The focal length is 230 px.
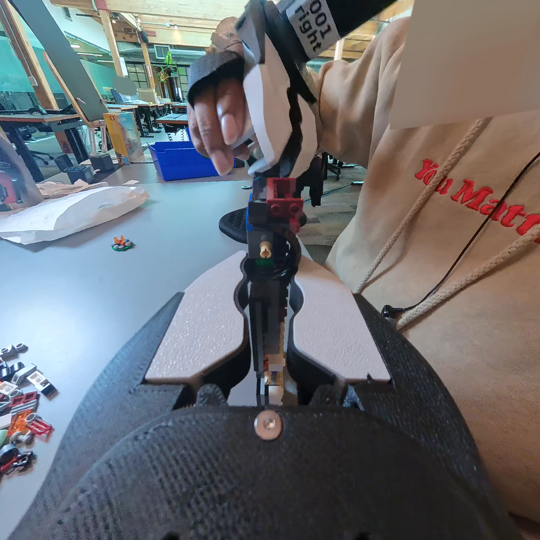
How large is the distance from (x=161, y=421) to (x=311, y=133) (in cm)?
18.6

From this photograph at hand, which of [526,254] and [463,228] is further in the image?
[463,228]

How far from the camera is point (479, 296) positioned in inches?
6.00

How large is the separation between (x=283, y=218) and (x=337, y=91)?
31.1 cm

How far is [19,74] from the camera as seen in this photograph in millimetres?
3777

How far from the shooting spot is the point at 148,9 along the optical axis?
4.685 meters

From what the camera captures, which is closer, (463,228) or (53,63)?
(463,228)

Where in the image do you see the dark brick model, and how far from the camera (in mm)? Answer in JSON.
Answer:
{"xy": [269, 306], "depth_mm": 122}

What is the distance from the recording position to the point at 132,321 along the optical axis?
26.9 cm

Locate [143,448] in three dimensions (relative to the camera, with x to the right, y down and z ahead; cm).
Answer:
(-2.6, 3.6, 4.6)

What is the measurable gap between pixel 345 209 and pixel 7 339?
8.923ft

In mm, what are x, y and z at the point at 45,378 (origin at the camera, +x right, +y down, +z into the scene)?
(-204, 99, 206)

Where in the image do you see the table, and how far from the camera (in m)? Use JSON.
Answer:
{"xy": [87, 286], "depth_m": 0.315}

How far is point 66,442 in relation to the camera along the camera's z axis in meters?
0.050

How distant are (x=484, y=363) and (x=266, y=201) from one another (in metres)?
0.175

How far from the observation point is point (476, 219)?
0.163 meters

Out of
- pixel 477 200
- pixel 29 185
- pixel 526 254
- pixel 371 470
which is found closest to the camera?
pixel 371 470

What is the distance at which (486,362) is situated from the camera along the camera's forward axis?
0.481 ft

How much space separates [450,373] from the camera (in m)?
0.166
